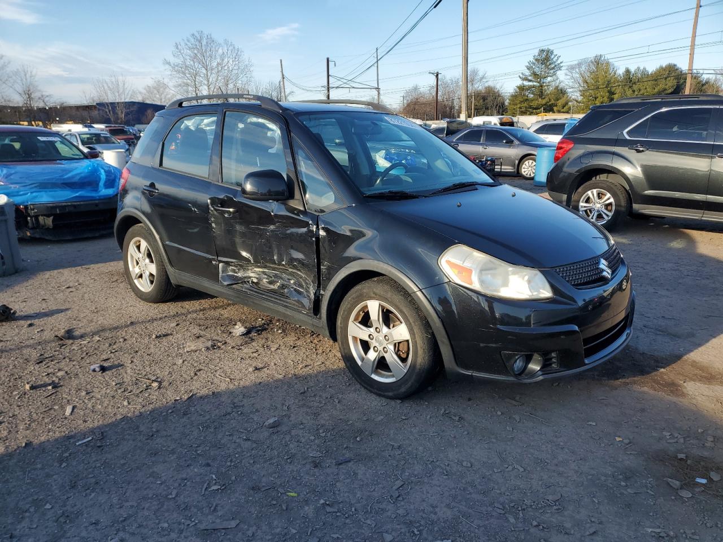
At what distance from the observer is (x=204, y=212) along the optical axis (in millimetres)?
4234

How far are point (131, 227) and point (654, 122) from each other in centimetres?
683

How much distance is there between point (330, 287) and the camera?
11.4 ft

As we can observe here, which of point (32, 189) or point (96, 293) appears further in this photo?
point (32, 189)

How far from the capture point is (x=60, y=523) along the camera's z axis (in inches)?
94.3

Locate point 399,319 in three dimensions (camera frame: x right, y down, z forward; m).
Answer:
(0.22, 0.29, 3.27)

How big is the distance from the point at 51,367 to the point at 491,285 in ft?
10.3

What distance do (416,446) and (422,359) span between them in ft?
1.58

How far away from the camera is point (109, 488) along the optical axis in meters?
2.62

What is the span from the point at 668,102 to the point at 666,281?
315cm

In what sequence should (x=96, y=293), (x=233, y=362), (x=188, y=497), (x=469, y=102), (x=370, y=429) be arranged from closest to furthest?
(x=188, y=497) < (x=370, y=429) < (x=233, y=362) < (x=96, y=293) < (x=469, y=102)

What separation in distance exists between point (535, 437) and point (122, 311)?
3.84 metres

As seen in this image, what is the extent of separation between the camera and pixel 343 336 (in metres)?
3.52

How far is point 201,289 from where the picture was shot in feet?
15.0

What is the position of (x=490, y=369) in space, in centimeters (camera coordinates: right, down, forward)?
(71, 54, 301)

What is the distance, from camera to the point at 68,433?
3098 mm

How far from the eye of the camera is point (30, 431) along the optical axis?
3.12m

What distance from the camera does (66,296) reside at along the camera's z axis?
561cm

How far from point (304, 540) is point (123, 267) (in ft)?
13.5

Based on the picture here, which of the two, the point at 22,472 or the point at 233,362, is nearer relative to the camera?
the point at 22,472

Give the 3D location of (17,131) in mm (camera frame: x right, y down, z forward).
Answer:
(-5497, -2236, 8766)

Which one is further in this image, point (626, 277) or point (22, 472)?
point (626, 277)

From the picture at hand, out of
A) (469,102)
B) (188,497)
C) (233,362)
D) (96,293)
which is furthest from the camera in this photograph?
(469,102)
